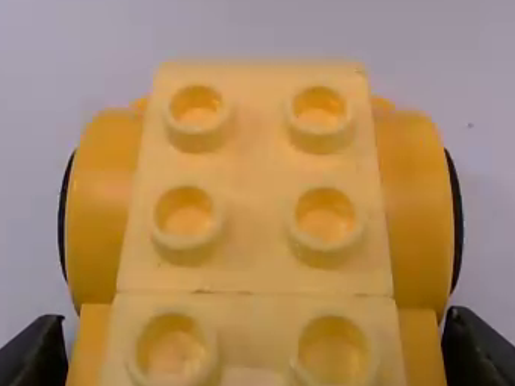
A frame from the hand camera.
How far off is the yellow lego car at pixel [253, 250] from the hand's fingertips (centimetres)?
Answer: 3.4
